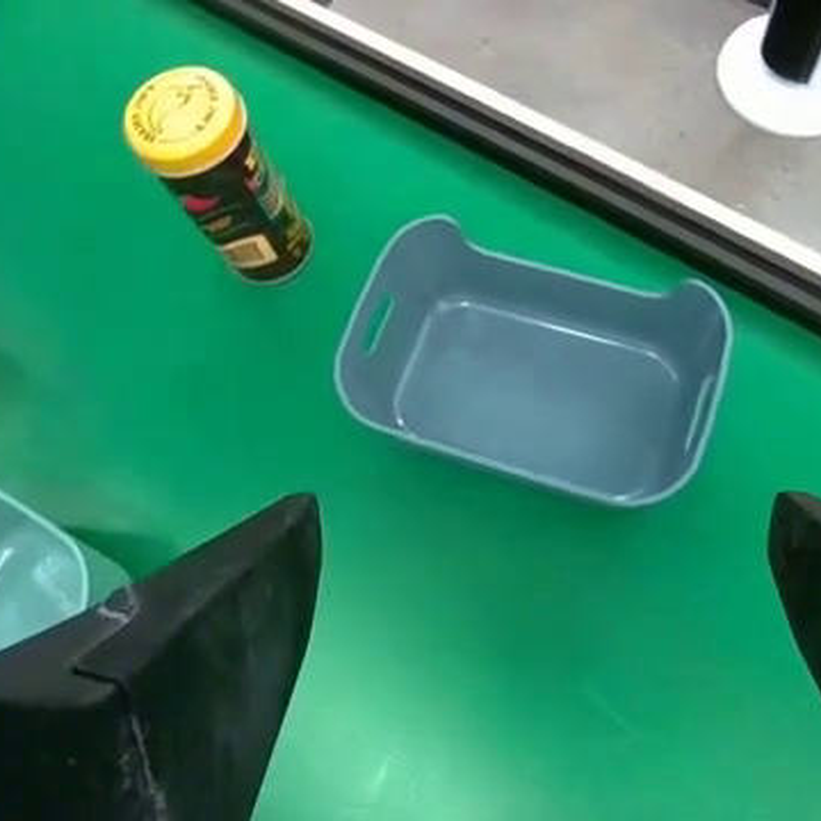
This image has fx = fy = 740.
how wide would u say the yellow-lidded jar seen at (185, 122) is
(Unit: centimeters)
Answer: 4 centimeters
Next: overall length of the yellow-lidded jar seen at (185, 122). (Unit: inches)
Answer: 4 inches
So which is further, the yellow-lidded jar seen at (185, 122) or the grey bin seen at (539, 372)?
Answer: the grey bin
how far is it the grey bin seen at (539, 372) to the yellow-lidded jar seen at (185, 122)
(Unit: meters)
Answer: 0.19 meters
